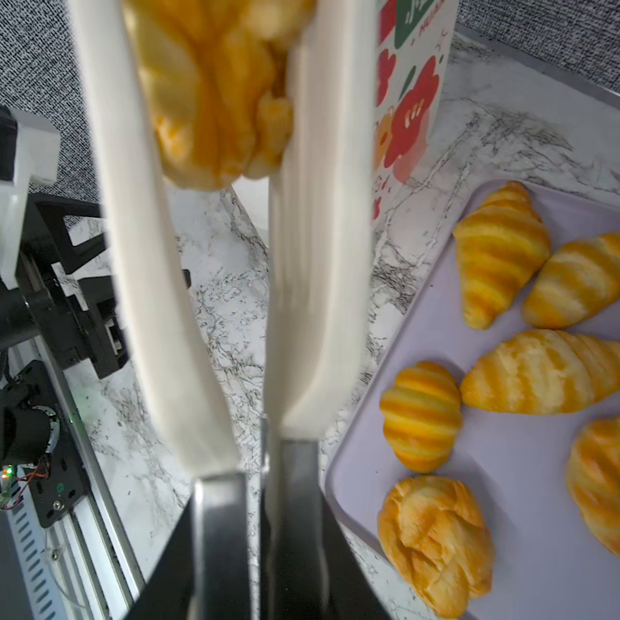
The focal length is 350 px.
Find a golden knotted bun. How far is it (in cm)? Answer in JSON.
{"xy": [436, 541], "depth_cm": 27.4}
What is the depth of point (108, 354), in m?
0.23
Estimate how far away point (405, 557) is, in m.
0.27
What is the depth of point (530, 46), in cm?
44.4
